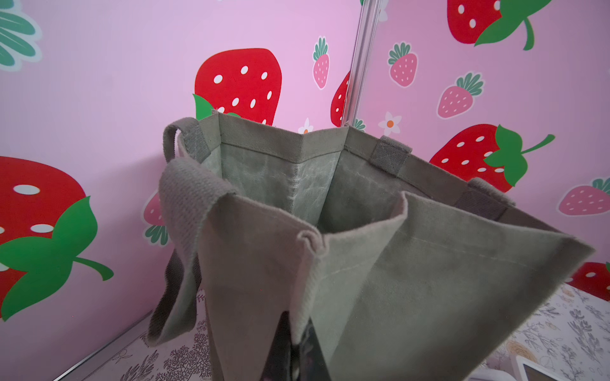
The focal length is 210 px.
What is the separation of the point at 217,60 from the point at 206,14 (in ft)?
0.15

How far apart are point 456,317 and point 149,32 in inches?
14.12

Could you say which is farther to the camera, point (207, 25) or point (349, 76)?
point (349, 76)

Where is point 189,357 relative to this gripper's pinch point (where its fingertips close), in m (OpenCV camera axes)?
(-0.150, 0.157, 0.197)

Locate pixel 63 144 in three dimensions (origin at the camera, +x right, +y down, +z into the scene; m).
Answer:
(-0.225, -0.048, 0.205)

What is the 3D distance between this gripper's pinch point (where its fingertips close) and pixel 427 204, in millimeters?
82

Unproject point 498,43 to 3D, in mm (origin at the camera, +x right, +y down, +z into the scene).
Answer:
(408, -293, 437)

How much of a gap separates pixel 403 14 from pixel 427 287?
2.030 ft

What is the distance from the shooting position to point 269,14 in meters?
0.33

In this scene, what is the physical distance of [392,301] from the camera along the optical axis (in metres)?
0.13

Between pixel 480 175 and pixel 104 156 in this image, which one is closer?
pixel 104 156

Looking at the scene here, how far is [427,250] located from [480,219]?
29 millimetres

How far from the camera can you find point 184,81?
26.9 cm

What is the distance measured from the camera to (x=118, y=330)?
320mm

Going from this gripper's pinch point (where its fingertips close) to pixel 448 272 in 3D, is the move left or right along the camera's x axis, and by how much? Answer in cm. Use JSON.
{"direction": "right", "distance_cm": 8.7}

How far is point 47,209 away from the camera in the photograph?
8.37 inches

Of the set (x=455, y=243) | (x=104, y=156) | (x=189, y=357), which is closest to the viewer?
(x=455, y=243)

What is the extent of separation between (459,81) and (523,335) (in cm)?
48.2

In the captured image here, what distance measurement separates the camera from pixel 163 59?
0.24 m

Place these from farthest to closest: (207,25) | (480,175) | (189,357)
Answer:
(480,175) → (189,357) → (207,25)

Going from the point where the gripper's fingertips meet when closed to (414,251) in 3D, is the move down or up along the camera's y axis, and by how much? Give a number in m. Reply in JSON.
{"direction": "up", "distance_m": 0.021}

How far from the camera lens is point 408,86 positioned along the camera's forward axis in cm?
55.3

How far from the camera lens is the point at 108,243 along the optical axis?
0.877ft

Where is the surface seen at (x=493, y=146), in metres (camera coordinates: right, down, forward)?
(0.455, -0.110, 0.496)

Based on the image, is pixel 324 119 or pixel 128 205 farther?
pixel 324 119

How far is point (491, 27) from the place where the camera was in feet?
1.42

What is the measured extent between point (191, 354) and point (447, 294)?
1.074 ft
